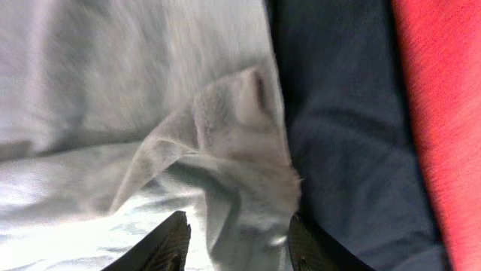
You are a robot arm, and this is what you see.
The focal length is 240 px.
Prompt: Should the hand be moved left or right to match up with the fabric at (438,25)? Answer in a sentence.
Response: In the photo, the fabric at (438,25) is found to the right of the gripper.

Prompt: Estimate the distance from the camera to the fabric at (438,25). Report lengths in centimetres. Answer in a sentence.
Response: The z-distance from the camera to the fabric at (438,25) is 6.8 cm.

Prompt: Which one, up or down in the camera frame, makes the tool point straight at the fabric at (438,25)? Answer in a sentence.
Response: In the wrist camera frame, the gripper points at the fabric at (438,25) by going up.

